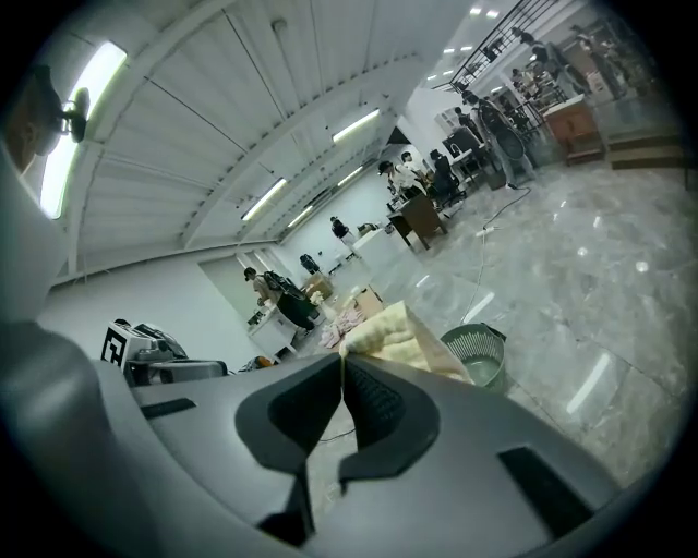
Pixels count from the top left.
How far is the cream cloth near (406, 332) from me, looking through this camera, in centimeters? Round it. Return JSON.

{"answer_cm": 10}

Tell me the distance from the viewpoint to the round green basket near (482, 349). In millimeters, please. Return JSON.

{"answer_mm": 684}

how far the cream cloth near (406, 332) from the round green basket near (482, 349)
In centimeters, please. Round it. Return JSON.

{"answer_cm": 97}

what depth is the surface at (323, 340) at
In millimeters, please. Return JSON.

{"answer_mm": 1171}

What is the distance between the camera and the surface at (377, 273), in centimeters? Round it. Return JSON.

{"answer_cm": 323}

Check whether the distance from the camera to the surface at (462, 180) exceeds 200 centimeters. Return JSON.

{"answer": true}

